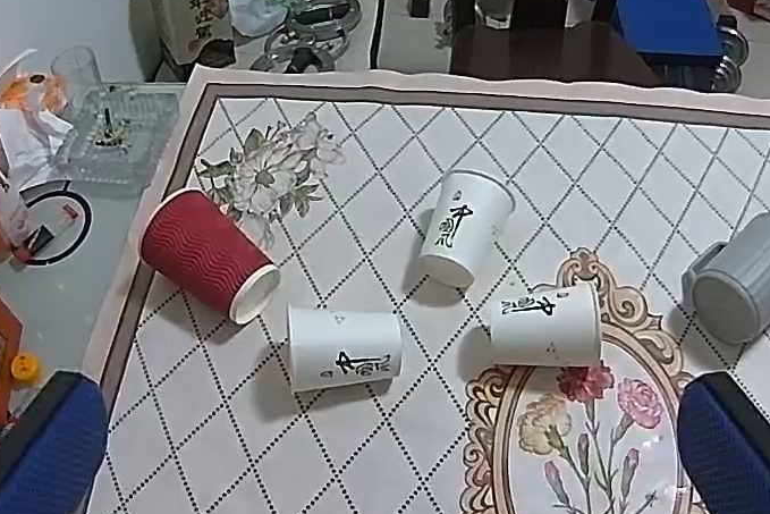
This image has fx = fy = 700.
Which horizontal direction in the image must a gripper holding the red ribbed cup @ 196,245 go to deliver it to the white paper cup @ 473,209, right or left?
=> right
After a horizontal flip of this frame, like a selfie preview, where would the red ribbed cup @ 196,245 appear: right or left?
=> right
